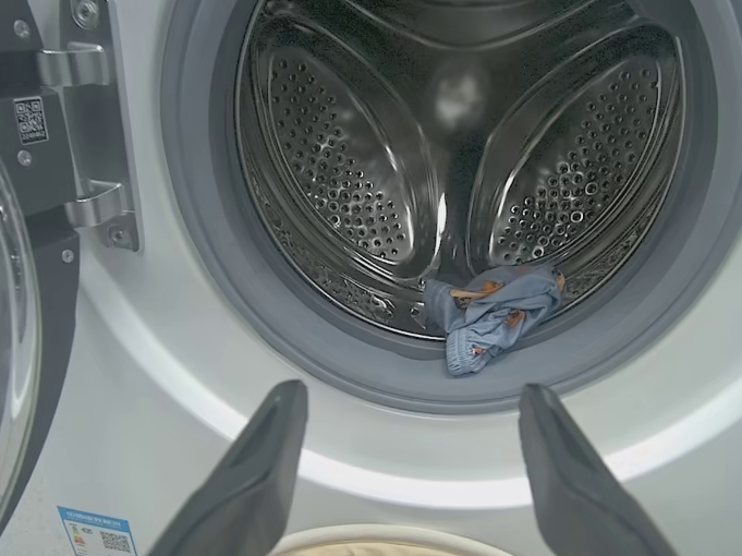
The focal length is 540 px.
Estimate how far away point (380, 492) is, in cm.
43.4
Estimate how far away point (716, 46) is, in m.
0.255
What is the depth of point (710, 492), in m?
0.398
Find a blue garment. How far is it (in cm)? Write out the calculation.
Pixel: (473, 326)
Endpoints: (437, 329), (556, 308)
Span in the image = sqrt((556 - 437)^2 + (329 - 308)^2) = 121 px
Physical span ≈ 9.6 cm
Distance from the camera = focal length * physical span / span in the image = 540 * 9.6 / 121 = 42.8 cm
